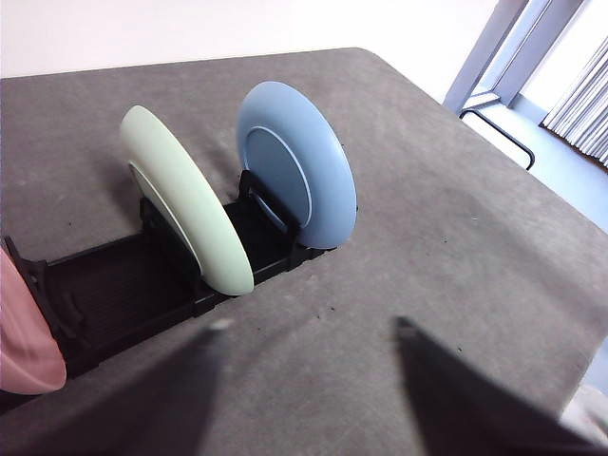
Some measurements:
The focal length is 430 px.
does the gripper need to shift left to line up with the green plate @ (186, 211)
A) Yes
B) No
A)
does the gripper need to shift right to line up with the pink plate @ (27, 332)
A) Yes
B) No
B)
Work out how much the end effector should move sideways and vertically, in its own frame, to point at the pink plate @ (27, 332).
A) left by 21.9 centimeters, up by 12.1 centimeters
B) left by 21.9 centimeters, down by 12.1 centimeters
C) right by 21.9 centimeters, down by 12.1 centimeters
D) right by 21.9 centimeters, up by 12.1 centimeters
B)
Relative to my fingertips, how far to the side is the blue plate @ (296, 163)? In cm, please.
Left by 1.5 centimeters.
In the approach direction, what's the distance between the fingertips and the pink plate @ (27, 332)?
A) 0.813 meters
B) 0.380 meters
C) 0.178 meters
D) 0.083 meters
C)
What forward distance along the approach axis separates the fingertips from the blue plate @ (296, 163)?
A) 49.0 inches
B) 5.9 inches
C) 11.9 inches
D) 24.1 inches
C)
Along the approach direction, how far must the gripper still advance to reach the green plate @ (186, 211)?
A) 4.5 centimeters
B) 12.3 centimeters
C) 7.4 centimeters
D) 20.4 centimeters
D)
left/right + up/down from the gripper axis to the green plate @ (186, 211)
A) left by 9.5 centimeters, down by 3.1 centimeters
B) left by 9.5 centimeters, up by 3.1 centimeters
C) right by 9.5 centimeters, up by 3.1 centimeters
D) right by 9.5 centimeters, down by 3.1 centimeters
A)
